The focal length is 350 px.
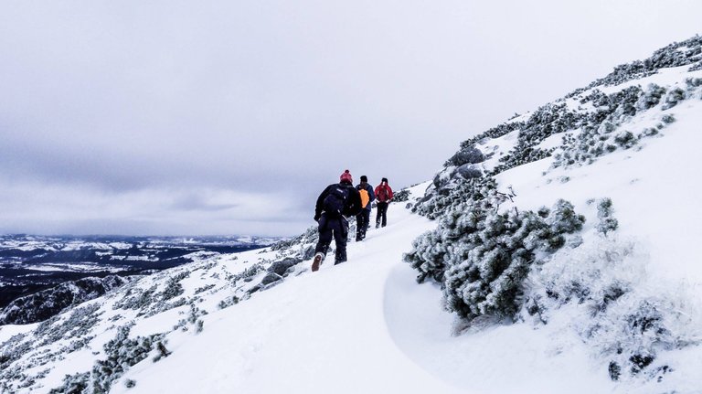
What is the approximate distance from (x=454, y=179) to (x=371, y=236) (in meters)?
6.18

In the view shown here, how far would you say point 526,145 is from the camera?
789 inches

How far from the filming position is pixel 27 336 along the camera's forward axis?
25328mm

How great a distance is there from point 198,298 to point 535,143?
19.0 meters

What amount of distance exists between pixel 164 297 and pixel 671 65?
33.4 meters

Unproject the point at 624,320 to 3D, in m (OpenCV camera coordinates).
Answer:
(2.18, 0.98, 2.82)

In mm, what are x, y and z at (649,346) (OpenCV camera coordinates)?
(2171, 1084, 2572)

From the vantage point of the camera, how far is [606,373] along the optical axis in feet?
8.87

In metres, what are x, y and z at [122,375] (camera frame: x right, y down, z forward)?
(-4.37, 3.40, 6.75)

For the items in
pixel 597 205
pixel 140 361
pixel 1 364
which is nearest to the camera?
pixel 597 205

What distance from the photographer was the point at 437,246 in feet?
19.3

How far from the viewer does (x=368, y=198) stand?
14.0 meters

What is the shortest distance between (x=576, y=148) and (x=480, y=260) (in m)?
5.35

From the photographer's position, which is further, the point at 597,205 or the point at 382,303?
the point at 382,303

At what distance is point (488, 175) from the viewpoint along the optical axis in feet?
58.7

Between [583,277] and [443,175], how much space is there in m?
17.5

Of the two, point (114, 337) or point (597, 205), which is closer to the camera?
point (597, 205)

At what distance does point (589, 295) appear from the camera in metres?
3.28

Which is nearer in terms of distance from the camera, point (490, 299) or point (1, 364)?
point (490, 299)

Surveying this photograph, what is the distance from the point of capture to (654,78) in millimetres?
18219

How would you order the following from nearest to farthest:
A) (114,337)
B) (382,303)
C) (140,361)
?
(382,303) → (140,361) → (114,337)

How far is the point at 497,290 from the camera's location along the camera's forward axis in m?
4.04

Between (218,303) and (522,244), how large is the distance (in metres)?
12.0
